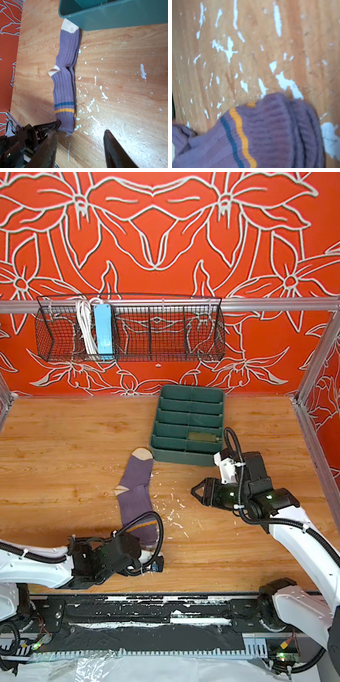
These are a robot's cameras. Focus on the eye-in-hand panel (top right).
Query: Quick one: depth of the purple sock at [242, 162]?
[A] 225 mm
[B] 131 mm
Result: B
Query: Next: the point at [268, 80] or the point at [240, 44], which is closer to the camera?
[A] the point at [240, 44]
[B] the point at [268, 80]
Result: B
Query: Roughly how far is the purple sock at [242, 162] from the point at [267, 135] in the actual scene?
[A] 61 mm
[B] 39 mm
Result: B
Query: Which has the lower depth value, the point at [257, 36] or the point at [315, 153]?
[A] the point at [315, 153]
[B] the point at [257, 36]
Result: A
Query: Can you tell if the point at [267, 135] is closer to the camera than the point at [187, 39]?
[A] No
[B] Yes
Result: B
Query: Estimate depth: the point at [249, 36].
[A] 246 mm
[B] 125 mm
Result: B
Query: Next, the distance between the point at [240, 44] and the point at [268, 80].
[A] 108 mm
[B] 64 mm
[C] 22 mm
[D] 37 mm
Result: D
